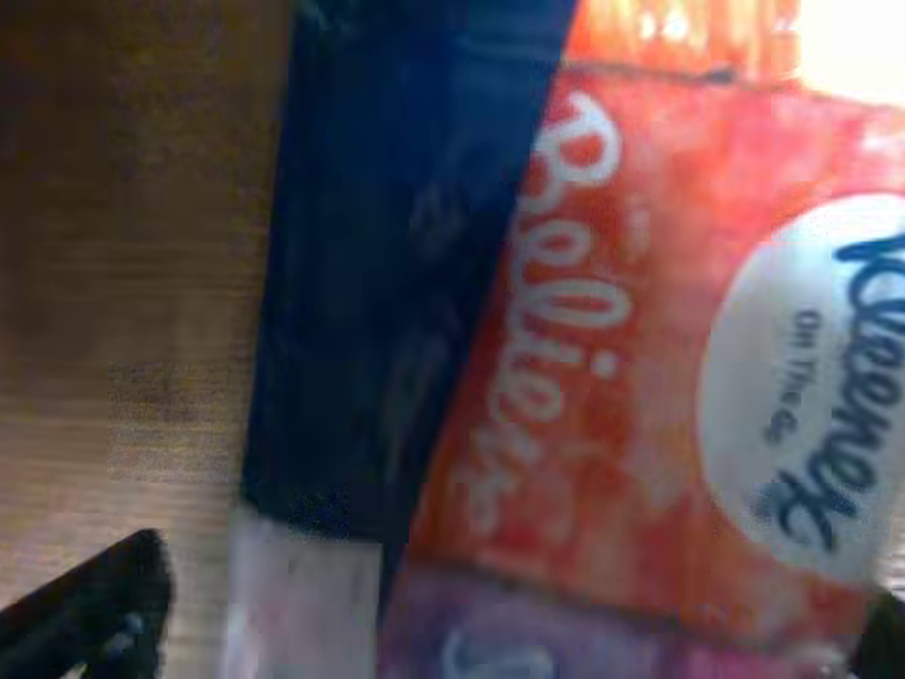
How far off is the tissue pack near (658, 340) from the hand's fingertips?
2.1 in
